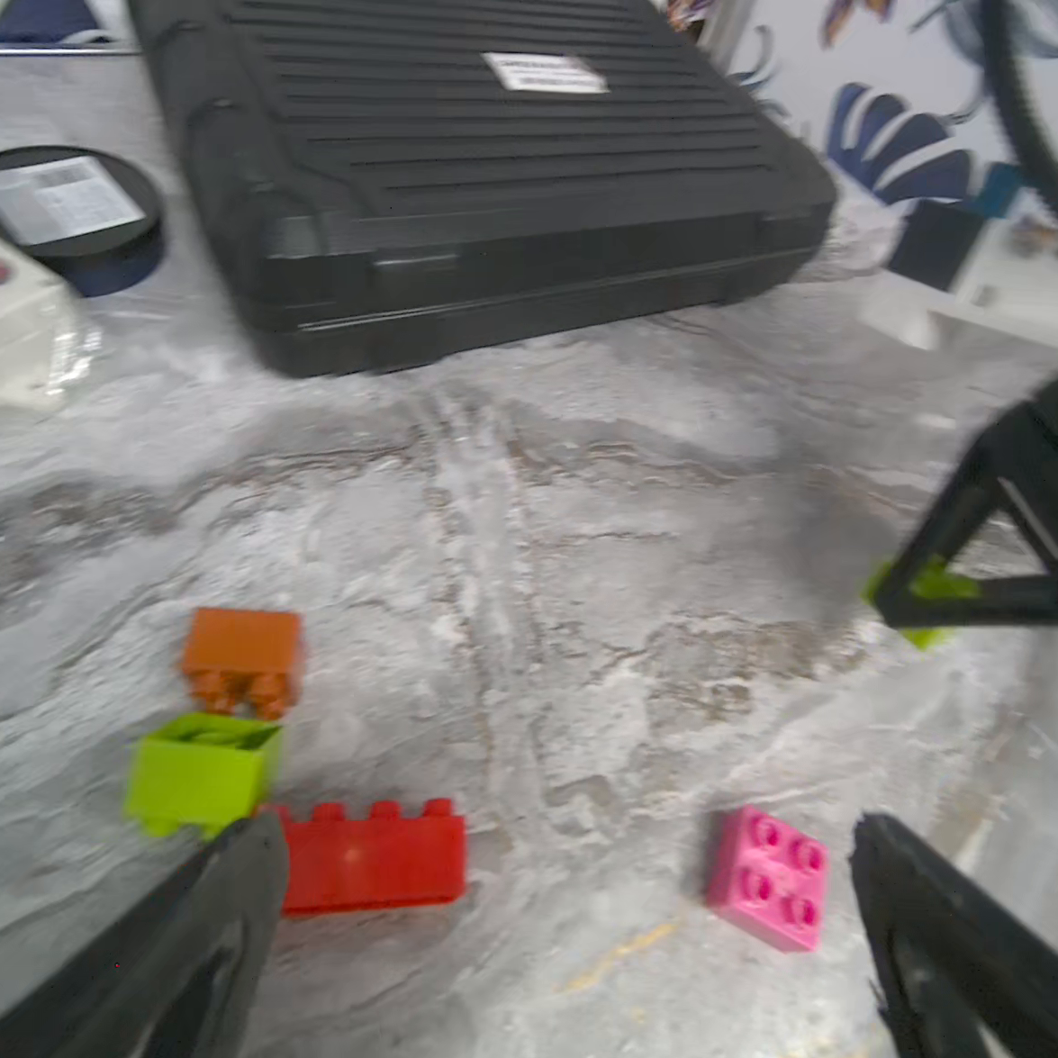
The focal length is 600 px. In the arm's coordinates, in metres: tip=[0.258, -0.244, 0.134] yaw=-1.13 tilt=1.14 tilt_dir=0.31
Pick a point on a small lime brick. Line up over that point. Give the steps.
Small lime brick: pixel (203, 771)
Going straight down, the gripper lands at: (463, 929)
Offset right in the picture ≈ -0.080 m
Offset up in the picture ≈ 0.031 m
Picture right, in the arm's axes = (cos(yaw), sin(yaw)) = (cos(-1.13), sin(-1.13)) = (0.427, -0.904)
Picture up, in the arm's axes = (-sin(yaw), cos(yaw)) = (0.904, 0.427)
Move = offset right × picture right + offset up × picture up = -0.080 × (0.427, -0.904) + 0.031 × (0.904, 0.427) = (-0.006, 0.086) m
New position = tip + move = (0.258, -0.244) + (-0.006, 0.086) = (0.252, -0.158) m
Distance to move = √((-0.006)² + 0.086²) = 0.086 m
Already lined up (within 0.02 m)? 0.086 ≥ 0.02, so no
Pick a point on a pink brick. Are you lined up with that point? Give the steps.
Pink brick: pixel (770, 880)
Going straight down, the gripper lands at: (463, 929)
Offset right in the picture ≈ 0.099 m
Offset up in the picture ≈ 0.014 m
Picture right, in the arm's axes = (cos(yaw), sin(yaw)) = (cos(-1.13), sin(-1.13)) = (0.427, -0.904)
Picture up, in the arm's axes = (-sin(yaw), cos(yaw)) = (0.904, 0.427)
Move = offset right × picture right + offset up × picture up = 0.099 × (0.427, -0.904) + 0.014 × (0.904, 0.427) = (0.055, -0.084) m
New position = tip + move = (0.258, -0.244) + (0.055, -0.084) = (0.313, -0.328) m
Distance to move = √(0.055² + (-0.084)²) = 0.100 m
Lined up (within 0.02 m)? 0.100 ≥ 0.02, so no
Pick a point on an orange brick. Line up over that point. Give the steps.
Orange brick: pixel (239, 655)
Going straight down, the gripper lands at: (463, 929)
Offset right in the picture ≈ -0.081 m
Offset up in the picture ≈ 0.063 m
Picture right, in the arm's axes = (cos(yaw), sin(yaw)) = (cos(-1.13), sin(-1.13)) = (0.427, -0.904)
Picture up, in the arm's axes = (-sin(yaw), cos(yaw)) = (0.904, 0.427)
Move = offset right × picture right + offset up × picture up = -0.081 × (0.427, -0.904) + 0.063 × (0.904, 0.427) = (0.022, 0.100) m
New position = tip + move = (0.258, -0.244) + (0.022, 0.100) = (0.280, -0.144) m
Distance to move = √(0.022² + 0.100²) = 0.102 m
Already lined up (within 0.02 m)? 0.102 ≥ 0.02, so no
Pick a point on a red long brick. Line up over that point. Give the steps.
Red long brick: pixel (373, 862)
Going straight down, the gripper lands at: (463, 929)
Offset right in the picture ≈ -0.031 m
Offset up in the picture ≈ 0.012 m
Picture right, in the arm's axes = (cos(yaw), sin(yaw)) = (cos(-1.13), sin(-1.13)) = (0.427, -0.904)
Picture up, in the arm's axes = (-sin(yaw), cos(yaw)) = (0.904, 0.427)
Move = offset right × picture right + offset up × picture up = -0.031 × (0.427, -0.904) + 0.012 × (0.904, 0.427) = (-0.002, 0.033) m
New position = tip + move = (0.258, -0.244) + (-0.002, 0.033) = (0.256, -0.211) m
Distance to move = √((-0.002)² + 0.033²) = 0.033 m
Already lined up (within 0.02 m)? 0.033 ≥ 0.02, so no
